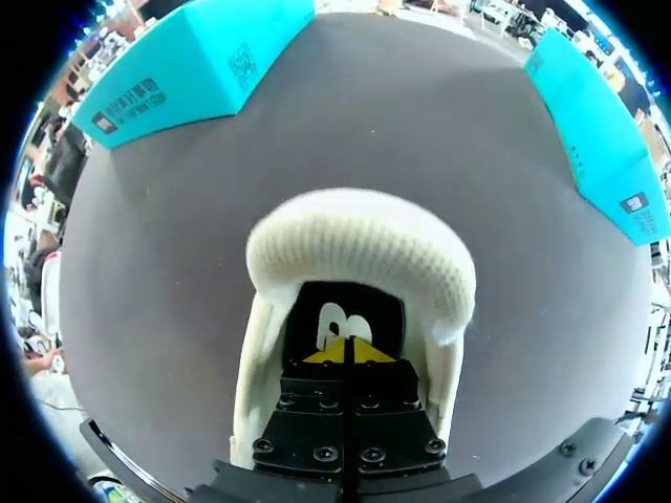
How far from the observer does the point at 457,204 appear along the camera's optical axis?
0.15m

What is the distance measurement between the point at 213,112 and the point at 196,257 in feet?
0.50

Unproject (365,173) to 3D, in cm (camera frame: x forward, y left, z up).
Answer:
(15.7, -1.1, 6.3)

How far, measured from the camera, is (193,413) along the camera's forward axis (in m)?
0.13

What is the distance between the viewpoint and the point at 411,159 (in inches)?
6.23

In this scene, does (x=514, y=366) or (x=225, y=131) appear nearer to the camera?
(x=514, y=366)

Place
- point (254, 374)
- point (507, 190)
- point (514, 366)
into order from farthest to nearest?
point (507, 190), point (514, 366), point (254, 374)

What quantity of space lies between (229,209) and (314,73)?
17.4cm

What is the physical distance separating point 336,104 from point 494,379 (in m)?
0.28

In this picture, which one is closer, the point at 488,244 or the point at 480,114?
the point at 488,244

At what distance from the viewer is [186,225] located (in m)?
0.15

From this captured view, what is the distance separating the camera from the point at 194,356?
5.36 inches

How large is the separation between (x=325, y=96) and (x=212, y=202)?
14.3 centimetres

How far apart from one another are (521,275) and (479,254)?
49mm

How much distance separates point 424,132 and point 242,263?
18.3cm

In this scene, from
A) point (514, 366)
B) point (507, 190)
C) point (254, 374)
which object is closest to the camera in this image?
point (254, 374)

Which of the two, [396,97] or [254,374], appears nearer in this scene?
[254,374]

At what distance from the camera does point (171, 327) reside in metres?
0.14

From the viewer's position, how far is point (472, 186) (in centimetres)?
15.5

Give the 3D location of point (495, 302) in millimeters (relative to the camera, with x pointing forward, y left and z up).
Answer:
(141, -112, -34)

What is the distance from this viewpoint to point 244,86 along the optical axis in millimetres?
155

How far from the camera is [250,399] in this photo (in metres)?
0.06

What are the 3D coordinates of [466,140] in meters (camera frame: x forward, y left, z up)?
(0.162, -0.106, 0.107)
